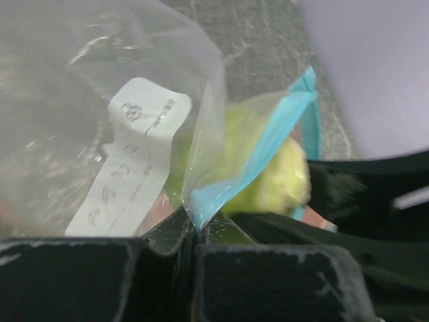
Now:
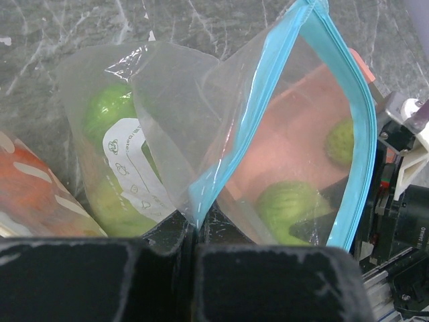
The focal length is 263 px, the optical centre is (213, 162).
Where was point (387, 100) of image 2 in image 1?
moved
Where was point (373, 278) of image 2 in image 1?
hidden
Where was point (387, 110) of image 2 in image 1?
moved
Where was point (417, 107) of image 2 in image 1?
moved
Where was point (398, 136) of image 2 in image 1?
moved
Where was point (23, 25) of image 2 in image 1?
out of view
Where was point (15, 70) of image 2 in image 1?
out of view
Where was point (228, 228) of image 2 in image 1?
on the gripper
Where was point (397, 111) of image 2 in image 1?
moved
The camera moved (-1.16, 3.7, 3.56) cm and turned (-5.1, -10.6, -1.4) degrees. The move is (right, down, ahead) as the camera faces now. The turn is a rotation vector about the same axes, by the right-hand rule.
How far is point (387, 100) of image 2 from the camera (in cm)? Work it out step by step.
In image 1: it moved, so can't triangulate
Depth ≈ 20.4 cm
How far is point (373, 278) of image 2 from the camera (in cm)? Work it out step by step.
In image 1: hidden, so can't triangulate
Depth ≈ 42.5 cm
